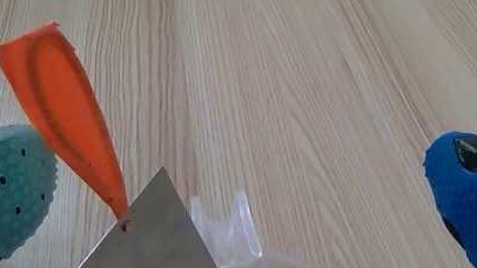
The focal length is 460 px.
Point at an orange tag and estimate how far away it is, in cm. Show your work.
Position in the image: (60, 108)
Endpoints: (44, 139), (100, 110)
Span in the image = √((100 - 44)² + (139 - 110)²) = 63 px
Real span ≈ 1.3 cm
Depth = focal length · real span / span in the image = 460 · 1.3 / 63 = 9.5 cm
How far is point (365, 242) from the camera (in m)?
0.29
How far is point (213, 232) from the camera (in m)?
0.29
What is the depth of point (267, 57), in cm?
40.3
